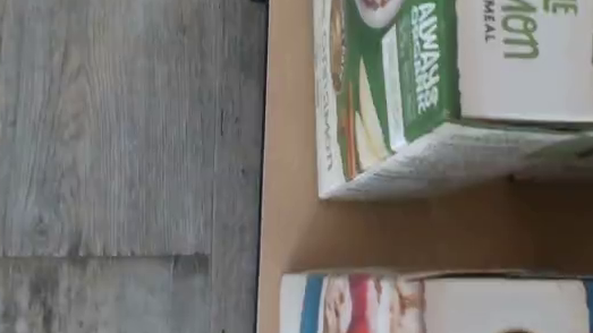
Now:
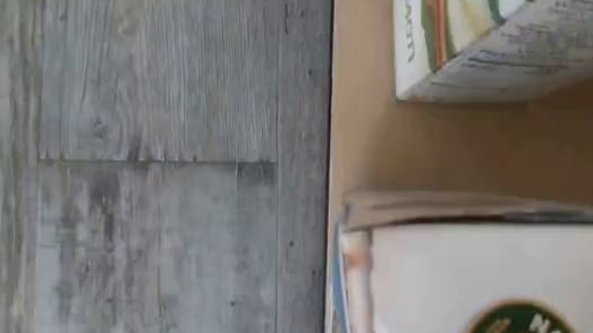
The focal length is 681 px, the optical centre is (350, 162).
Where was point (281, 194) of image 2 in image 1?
[215, 284]
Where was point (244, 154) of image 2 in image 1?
[180, 247]
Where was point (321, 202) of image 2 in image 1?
[252, 291]
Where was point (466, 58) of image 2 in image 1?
[371, 173]
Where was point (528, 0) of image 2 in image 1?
[409, 141]
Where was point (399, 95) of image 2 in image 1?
[321, 196]
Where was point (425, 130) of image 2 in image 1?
[345, 226]
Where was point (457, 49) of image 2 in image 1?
[364, 166]
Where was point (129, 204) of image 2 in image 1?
[68, 297]
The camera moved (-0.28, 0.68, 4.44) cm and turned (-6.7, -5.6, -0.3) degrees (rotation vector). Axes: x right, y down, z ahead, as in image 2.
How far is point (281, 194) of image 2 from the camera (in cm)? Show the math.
Match in image 1: (215, 284)
Lens distortion: small
Without the rotation = (215, 284) rotated by (6.7, 5.6, 0.3) degrees = (284, 201)
Disparity in y = 201 − 194 = 7 px, too small to triangulate
Depth ≈ 39.3 cm
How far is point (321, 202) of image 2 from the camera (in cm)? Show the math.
Match in image 1: (252, 291)
Lens distortion: small
Without the rotation = (252, 291) rotated by (6.7, 5.6, 0.3) degrees = (320, 209)
Disparity in y = 209 − 202 = 7 px, too small to triangulate
Depth ≈ 39.4 cm
